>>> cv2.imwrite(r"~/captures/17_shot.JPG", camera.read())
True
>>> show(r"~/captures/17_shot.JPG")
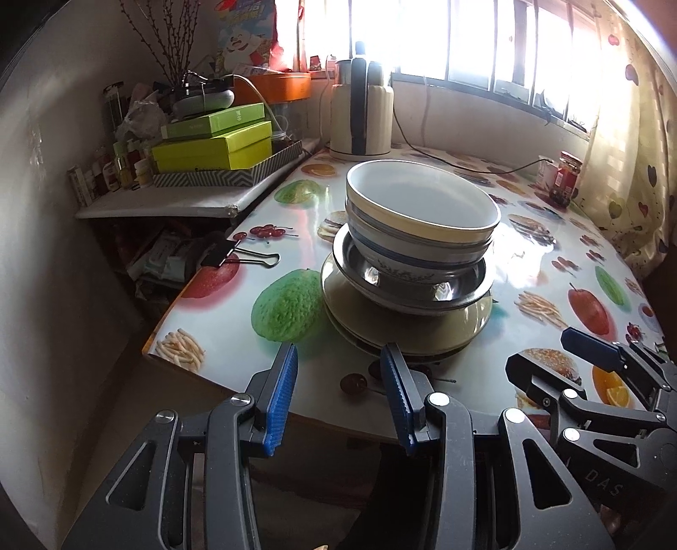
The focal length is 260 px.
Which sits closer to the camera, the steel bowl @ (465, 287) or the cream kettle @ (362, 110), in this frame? The steel bowl
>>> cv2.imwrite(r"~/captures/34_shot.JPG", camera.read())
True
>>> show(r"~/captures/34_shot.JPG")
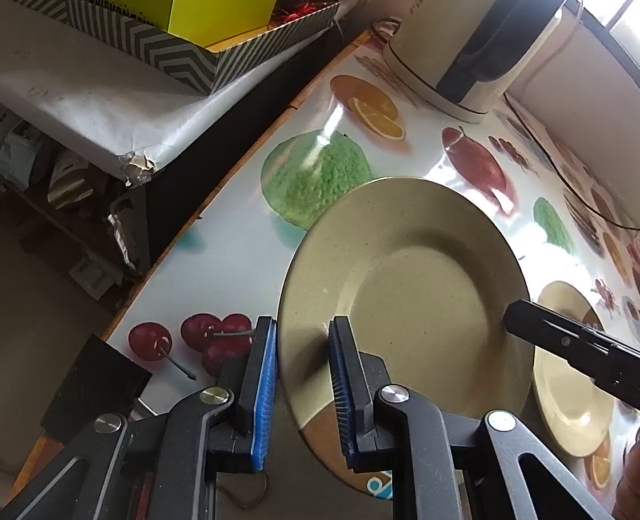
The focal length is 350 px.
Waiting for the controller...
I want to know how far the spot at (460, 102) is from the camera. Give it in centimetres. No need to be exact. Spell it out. Thirty-two centimetres
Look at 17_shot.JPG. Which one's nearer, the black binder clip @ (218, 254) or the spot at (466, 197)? The spot at (466, 197)
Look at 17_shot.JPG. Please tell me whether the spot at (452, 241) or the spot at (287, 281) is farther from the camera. The spot at (287, 281)
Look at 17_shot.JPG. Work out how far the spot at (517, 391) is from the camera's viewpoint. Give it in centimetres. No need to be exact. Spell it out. Sixteen centimetres
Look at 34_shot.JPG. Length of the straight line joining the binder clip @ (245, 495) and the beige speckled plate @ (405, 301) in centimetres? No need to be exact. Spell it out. Eleven centimetres
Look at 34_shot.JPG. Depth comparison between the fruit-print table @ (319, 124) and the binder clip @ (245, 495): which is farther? The fruit-print table
